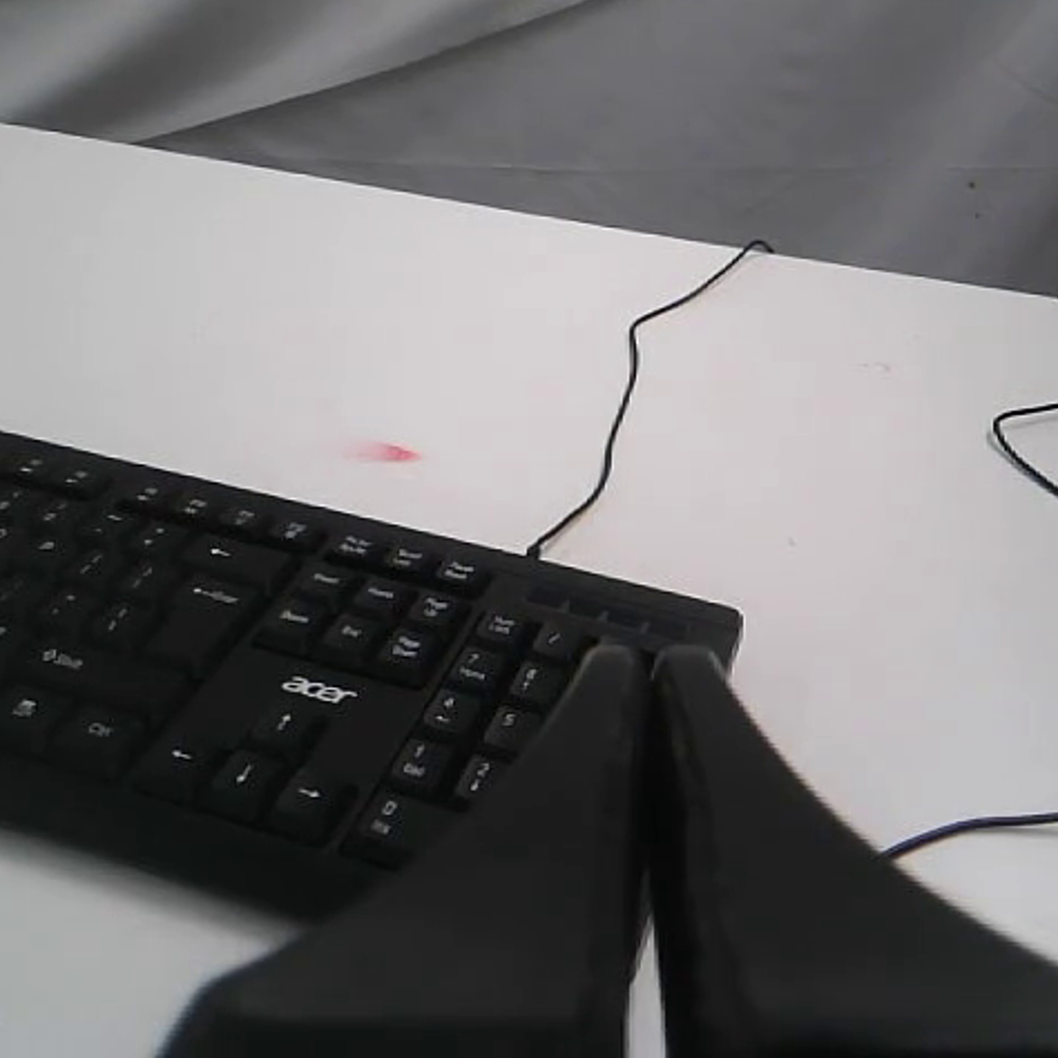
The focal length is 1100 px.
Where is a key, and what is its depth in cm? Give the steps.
Position in the image: (97, 739)
Opposite edges: (88, 770), (107, 711)
Size in pixels = sqrt((107 - 88)^2 + (770 - 711)^2) = 62 px
True size ≈ 1.7 cm
Depth = focal length * true size / size in pixels = 1100 * 1.7 / 62 = 30.2 cm
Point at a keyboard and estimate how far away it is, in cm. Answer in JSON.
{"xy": [231, 690], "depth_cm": 31.7}
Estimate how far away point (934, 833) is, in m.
0.33
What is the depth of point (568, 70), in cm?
117.2
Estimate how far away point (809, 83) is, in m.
1.14
